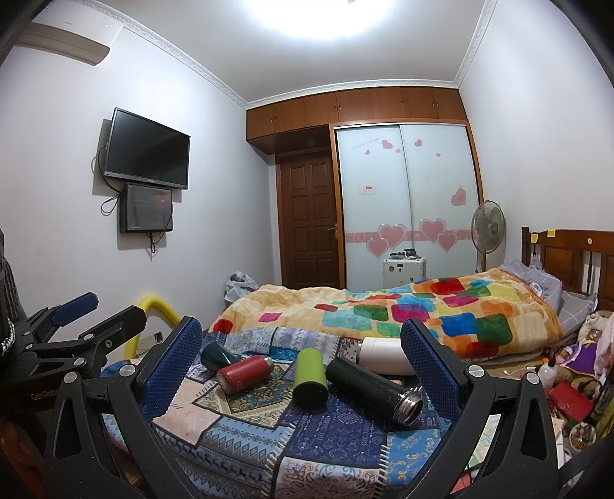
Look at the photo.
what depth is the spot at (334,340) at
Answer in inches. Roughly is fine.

29 in

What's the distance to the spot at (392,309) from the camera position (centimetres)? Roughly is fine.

92 cm

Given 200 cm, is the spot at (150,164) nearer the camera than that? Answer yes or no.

yes

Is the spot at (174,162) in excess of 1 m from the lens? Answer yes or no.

yes

